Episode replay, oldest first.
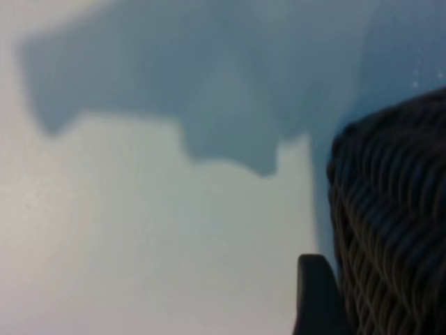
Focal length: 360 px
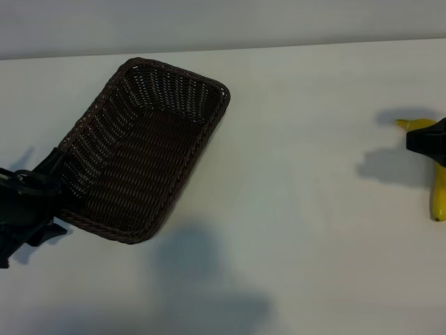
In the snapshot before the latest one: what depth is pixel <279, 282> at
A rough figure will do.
17 centimeters
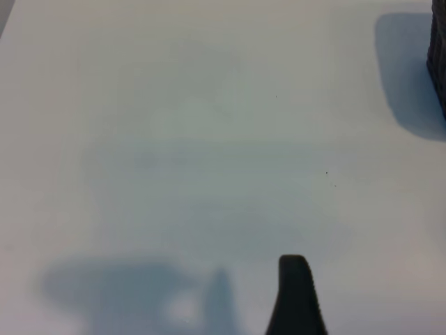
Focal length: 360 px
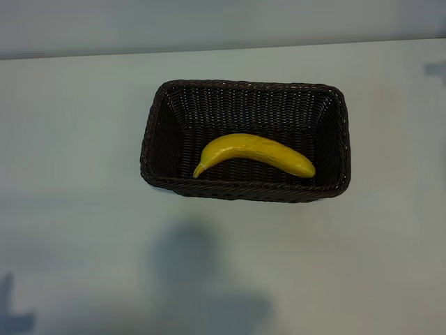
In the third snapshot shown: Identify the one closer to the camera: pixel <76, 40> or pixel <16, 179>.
Pixel <16, 179>
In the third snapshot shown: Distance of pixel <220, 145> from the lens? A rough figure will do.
31 centimeters
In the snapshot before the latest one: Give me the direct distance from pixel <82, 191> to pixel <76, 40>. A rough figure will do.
18 centimeters
